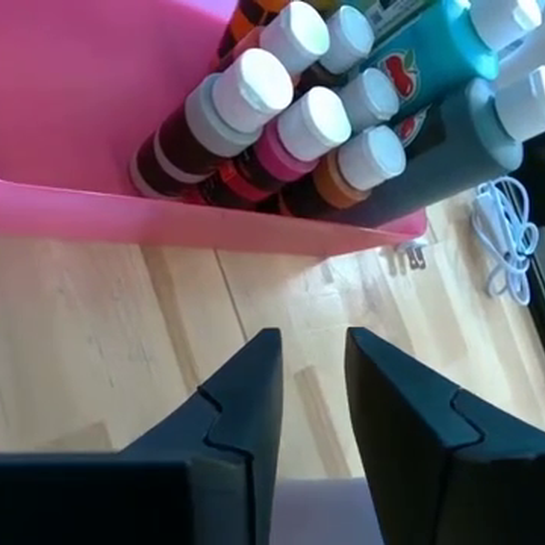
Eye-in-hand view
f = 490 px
Query: If you want to line up with the teal bottle located at <439, 53>, is it a left or a right move?
Result: right
Query: From the hand camera, give the teal bottle located at <439, 53>'s vertical offset from the gripper centerline. In inches, please. Count down as positive.
Result: -2.8
Query: Along the approach vector, what's the offset from the TCP to the teal bottle located at <439, 53> in inches?
Result: 6.6
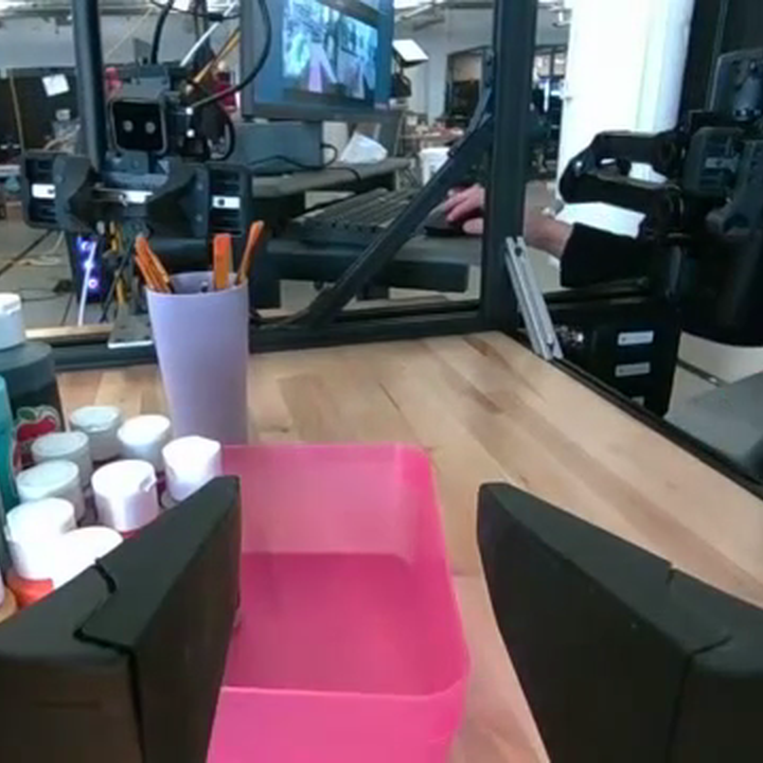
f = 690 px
Query: Along the approach vector, what's the offset from the TCP to the pink tray located at <338, 494> in inches?
Result: 8.9
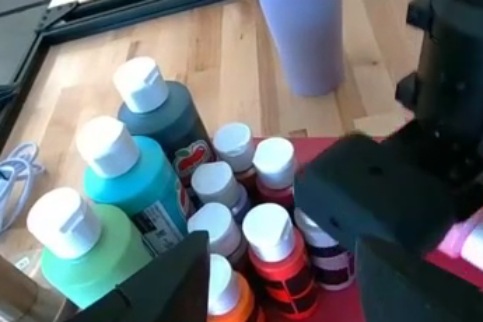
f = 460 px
Query: Along the approach vector, what's the offset from the TCP to the pink paint bottle located at <479, 242> in inches?
Result: 4.9
